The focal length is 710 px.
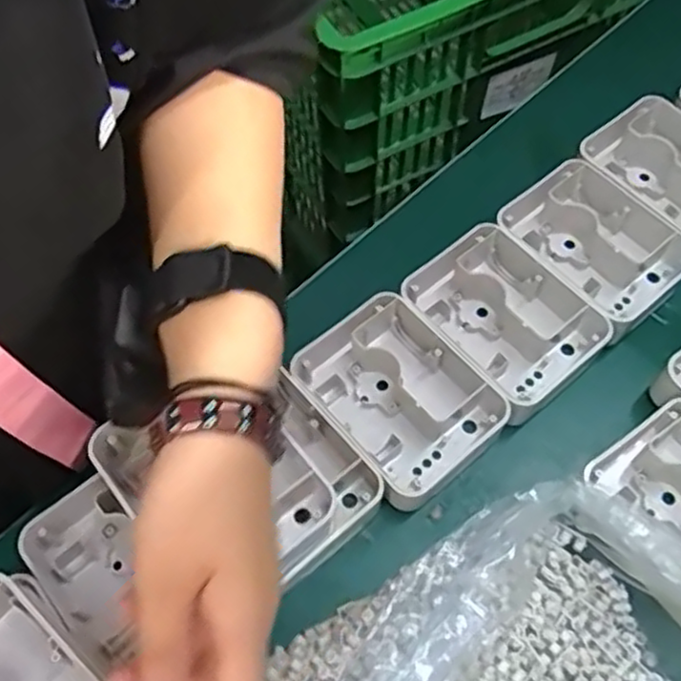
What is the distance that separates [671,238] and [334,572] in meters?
0.34

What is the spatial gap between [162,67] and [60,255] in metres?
0.09

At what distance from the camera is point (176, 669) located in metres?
0.25

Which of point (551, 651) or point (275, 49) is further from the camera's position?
point (551, 651)

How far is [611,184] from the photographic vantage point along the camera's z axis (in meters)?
0.55

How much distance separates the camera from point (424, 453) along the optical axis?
486 millimetres

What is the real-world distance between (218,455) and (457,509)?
25.4 centimetres

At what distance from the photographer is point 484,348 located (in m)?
0.52

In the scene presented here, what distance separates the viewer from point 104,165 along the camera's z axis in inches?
10.32

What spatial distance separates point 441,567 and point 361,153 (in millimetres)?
449

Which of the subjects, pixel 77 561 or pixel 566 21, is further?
pixel 566 21

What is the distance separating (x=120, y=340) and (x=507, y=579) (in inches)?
10.01

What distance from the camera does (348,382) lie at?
504 mm

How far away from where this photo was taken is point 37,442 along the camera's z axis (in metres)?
0.40

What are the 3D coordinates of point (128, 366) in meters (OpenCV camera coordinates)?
(-0.093, 0.012, 0.312)

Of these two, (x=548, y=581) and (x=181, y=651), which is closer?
(x=181, y=651)

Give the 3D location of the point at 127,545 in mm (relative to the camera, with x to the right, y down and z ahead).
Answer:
(-138, 132, 459)

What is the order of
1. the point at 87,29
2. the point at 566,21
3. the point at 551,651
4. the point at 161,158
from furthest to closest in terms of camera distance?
the point at 566,21 > the point at 551,651 > the point at 161,158 > the point at 87,29

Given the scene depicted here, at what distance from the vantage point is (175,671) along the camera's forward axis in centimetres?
25.3

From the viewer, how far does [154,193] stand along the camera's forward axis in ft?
1.08

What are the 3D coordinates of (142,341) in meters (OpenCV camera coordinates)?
(-0.088, 0.001, 0.317)

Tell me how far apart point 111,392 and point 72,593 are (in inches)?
7.88

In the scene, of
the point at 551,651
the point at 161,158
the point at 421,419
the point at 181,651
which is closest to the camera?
the point at 181,651
